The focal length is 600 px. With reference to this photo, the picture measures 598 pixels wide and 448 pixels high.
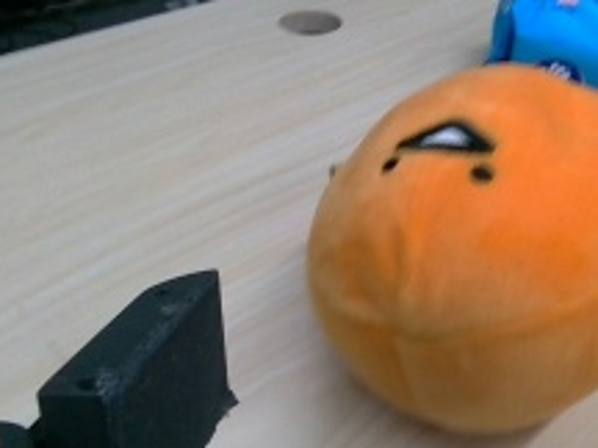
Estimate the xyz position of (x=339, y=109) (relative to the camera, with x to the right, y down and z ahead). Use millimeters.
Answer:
(27, -72, 387)

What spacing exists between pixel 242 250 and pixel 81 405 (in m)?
0.225

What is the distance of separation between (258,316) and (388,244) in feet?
0.372

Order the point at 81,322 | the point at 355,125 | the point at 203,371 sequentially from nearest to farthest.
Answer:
the point at 203,371, the point at 81,322, the point at 355,125

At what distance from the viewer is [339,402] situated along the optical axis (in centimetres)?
22.3

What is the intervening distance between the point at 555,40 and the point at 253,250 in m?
0.206

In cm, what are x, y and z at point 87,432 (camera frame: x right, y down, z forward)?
(-2.2, 2.2, 6.6)

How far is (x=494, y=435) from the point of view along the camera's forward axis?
20.6cm

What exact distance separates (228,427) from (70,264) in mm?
119

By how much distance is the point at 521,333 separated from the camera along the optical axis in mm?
149

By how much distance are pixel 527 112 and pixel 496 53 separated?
0.677 feet

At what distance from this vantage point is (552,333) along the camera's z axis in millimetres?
149

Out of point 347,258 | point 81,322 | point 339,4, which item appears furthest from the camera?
point 339,4

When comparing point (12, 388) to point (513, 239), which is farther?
point (12, 388)

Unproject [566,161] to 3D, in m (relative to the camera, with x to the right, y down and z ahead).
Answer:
(0.072, -0.017, 0.155)

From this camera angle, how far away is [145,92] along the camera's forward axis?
41.0 centimetres

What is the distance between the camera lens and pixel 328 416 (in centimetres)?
21.8

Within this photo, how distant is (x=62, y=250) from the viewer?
298 mm

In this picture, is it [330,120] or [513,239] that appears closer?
[513,239]

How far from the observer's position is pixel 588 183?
6.01 inches

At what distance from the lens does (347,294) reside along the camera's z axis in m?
0.171

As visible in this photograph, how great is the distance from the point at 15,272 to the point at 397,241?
0.660ft

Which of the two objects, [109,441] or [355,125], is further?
[355,125]
